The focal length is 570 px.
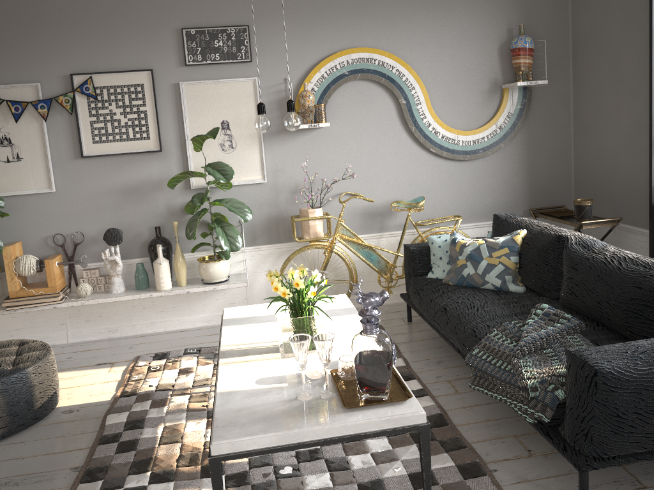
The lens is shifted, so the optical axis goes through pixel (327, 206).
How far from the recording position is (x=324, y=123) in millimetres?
4162

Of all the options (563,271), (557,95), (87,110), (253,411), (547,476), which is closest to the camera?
(253,411)

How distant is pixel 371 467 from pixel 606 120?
127 inches

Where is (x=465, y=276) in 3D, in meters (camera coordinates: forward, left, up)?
(3.54, -0.87, -0.44)

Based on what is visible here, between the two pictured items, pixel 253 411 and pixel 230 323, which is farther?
pixel 230 323

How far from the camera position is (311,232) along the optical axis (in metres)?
4.26

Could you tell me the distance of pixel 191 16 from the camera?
13.7 feet

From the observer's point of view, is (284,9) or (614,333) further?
(284,9)

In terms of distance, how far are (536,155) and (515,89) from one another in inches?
23.3

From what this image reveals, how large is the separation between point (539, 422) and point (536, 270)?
117 cm

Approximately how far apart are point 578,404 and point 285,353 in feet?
3.77

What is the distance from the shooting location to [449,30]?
449cm

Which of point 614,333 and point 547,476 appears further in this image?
point 614,333

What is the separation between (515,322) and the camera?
2777mm

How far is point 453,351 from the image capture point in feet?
11.8

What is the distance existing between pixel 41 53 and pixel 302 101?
1.90 m

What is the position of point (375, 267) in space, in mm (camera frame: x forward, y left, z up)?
(4431, -383, -476)

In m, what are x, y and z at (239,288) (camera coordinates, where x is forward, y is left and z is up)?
(4.48, 0.70, -0.65)

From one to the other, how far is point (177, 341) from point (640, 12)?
3992 millimetres

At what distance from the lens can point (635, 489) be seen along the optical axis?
7.16 feet

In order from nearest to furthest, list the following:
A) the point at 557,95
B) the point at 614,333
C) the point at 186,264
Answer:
the point at 614,333, the point at 186,264, the point at 557,95

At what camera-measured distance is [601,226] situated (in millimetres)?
4041

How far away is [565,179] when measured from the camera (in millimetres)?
4800
